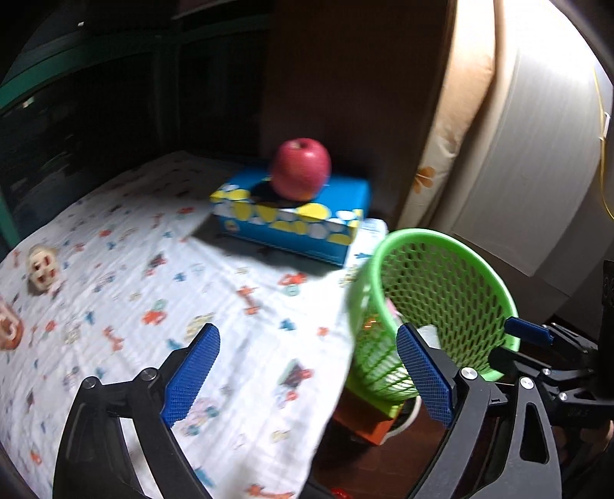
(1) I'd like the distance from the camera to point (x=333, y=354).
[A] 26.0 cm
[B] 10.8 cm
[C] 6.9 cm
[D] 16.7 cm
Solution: [A]
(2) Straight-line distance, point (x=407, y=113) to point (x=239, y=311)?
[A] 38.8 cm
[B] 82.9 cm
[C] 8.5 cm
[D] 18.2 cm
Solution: [A]
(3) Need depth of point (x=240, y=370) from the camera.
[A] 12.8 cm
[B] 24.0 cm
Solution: [B]
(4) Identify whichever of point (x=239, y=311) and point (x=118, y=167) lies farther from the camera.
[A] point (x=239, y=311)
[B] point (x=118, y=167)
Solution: [B]
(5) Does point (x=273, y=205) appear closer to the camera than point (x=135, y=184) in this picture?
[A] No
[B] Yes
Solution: [B]
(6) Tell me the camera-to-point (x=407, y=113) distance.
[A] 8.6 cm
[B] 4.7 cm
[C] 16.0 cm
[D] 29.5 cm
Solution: [D]
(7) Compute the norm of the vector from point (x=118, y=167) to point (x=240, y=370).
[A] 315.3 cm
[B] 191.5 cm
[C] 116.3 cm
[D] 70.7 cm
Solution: [D]
